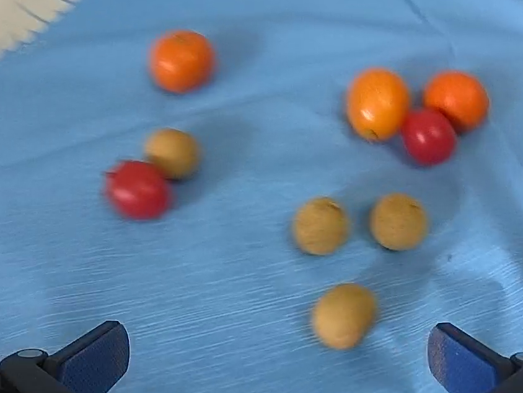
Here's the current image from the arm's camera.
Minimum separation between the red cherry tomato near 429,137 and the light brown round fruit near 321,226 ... 5.5 cm
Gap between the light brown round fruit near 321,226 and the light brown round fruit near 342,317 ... 2.0 cm
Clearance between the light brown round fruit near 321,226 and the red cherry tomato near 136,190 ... 6.1 cm
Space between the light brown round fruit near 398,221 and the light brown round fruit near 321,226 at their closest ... 1.1 cm
